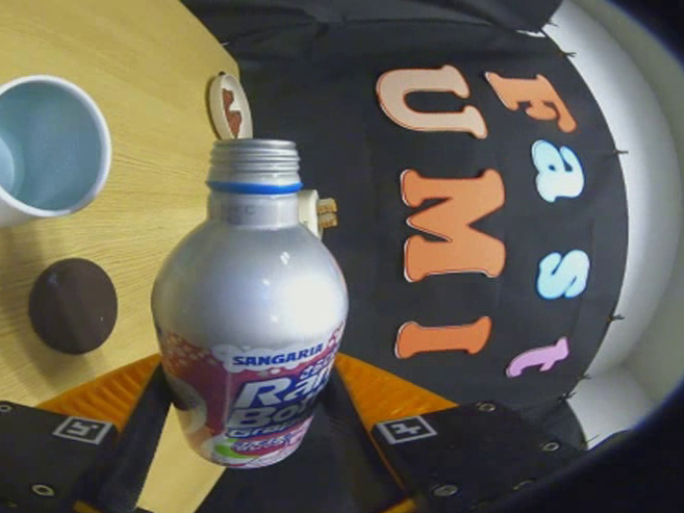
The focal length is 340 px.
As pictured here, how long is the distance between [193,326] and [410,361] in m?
0.883

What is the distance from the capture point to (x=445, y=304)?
858mm

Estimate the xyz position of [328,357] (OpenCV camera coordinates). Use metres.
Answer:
(-0.003, 0.040, 0.114)

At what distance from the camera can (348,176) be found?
2.781ft

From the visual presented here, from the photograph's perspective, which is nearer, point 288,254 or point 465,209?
point 288,254

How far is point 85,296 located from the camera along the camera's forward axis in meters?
0.222

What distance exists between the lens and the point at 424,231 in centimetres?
84.9

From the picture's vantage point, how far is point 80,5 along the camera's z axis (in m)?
0.165

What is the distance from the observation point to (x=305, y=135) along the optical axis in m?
0.840

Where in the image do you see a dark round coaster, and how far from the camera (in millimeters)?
(73, 305), 204 millimeters

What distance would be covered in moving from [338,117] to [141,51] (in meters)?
0.598

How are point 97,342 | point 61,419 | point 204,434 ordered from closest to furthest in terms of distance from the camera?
point 61,419 < point 204,434 < point 97,342

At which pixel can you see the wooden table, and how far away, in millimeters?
(0, 37), 86 millimeters

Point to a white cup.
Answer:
(5, 157)

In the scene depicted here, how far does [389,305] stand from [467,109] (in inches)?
25.51

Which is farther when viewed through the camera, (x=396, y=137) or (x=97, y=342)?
(x=396, y=137)

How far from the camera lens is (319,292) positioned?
0.102 meters

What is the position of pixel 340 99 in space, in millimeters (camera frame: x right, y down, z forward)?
(24, -487, 832)

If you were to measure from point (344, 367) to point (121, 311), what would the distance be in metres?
0.254

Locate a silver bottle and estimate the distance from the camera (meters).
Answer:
(250, 287), 0.090 meters

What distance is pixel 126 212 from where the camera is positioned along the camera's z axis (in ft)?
0.971
